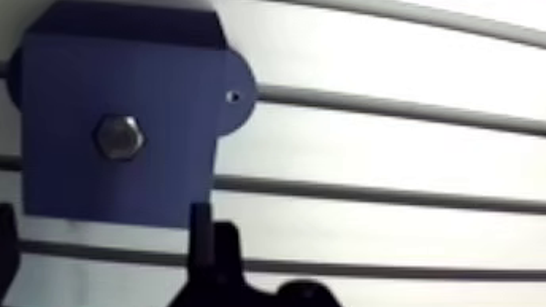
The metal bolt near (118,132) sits 0.222 m from the camera.
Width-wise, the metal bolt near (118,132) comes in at 0.018 m.
